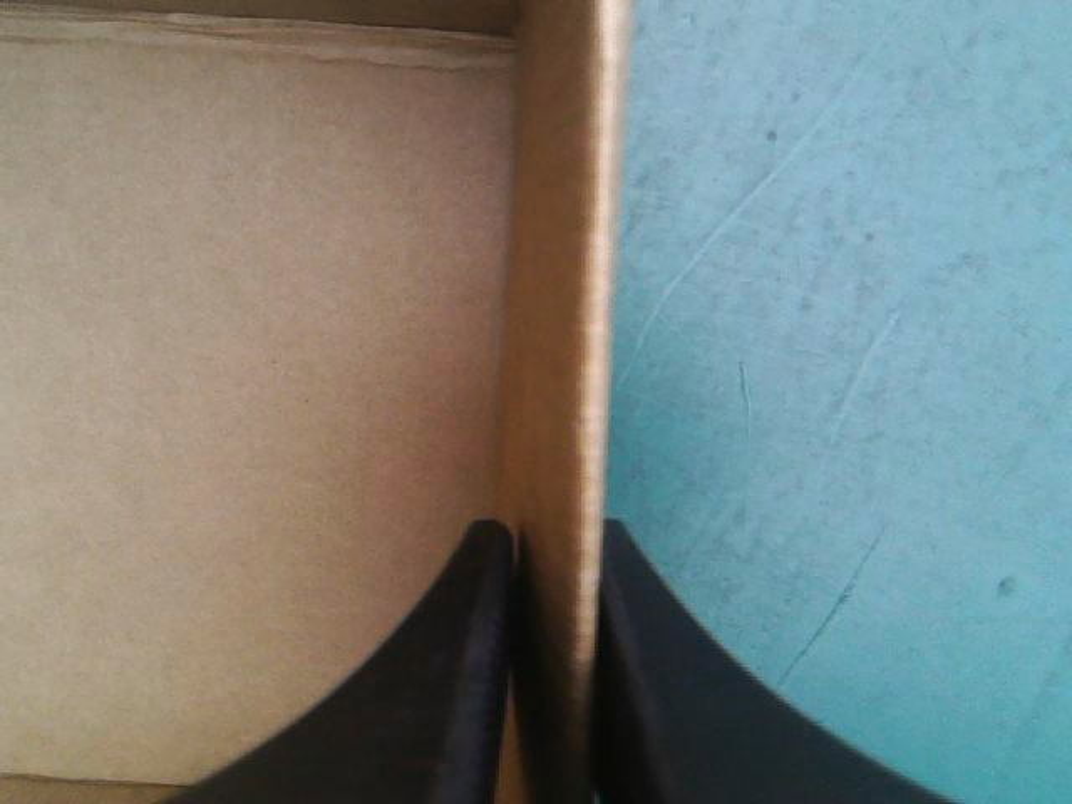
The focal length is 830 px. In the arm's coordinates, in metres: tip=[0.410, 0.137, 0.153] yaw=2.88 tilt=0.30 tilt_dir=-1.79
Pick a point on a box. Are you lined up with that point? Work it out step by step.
Box: at (307, 233)
Spot straight below the gripper: (543, 580)
Gap right in the image ≈ -0.054 m
Gap up in the image ≈ 0.056 m
Image right, in the arm's axes = (cos(yaw), sin(yaw)) = (cos(2.88), sin(2.88)) = (-0.966, 0.259)
Image up, in the arm's axes = (-sin(yaw), cos(yaw)) = (-0.259, -0.966)
Move = gap right × image right + gap up × image up = -0.054 × (-0.966, 0.259) + 0.056 × (-0.259, -0.966) = (0.038, -0.068) m
Goal = tip + move = (0.410, 0.137) + (0.038, -0.068) = (0.448, 0.069) m
Distance to move = √(0.038² + (-0.068)²) = 0.078 m
Lined up (within 0.02 m)? 0.078 ≥ 0.02, so no
